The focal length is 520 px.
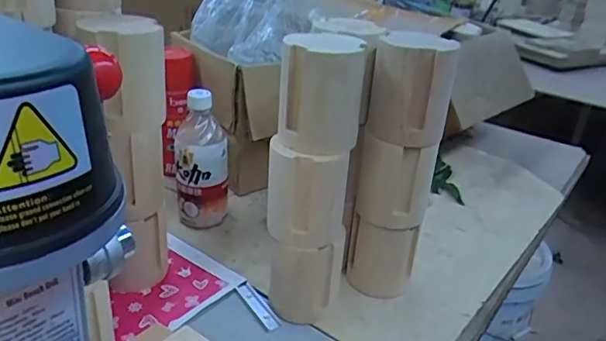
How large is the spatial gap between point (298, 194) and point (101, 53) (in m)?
0.261

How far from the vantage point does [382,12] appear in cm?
101.1

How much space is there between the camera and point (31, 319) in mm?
215

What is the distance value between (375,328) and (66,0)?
0.473 metres

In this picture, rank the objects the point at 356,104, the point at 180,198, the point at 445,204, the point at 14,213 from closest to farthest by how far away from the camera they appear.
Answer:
the point at 14,213
the point at 356,104
the point at 180,198
the point at 445,204

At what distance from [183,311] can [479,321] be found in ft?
1.144

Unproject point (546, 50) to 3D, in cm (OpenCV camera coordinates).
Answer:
(92.1, -45.2, 195.9)

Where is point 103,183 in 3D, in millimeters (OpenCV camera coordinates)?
(-77, 5, 200)

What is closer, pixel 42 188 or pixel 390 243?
pixel 42 188

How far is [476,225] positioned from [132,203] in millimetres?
496

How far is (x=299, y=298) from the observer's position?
0.557 m

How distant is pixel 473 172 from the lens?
3.026ft

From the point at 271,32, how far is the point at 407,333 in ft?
1.539

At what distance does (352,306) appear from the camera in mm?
588

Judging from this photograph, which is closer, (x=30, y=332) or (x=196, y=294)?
(x=30, y=332)

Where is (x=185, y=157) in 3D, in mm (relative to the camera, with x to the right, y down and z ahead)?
(-150, -16, 664)

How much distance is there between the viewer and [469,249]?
2.382 ft

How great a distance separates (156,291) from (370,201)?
0.877 ft

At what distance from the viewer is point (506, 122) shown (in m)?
1.101

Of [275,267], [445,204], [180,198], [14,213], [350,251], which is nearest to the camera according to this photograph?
[14,213]

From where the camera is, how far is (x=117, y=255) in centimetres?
27.7

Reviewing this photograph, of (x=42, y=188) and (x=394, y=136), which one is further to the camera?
(x=394, y=136)

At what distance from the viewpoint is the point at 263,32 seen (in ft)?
2.601
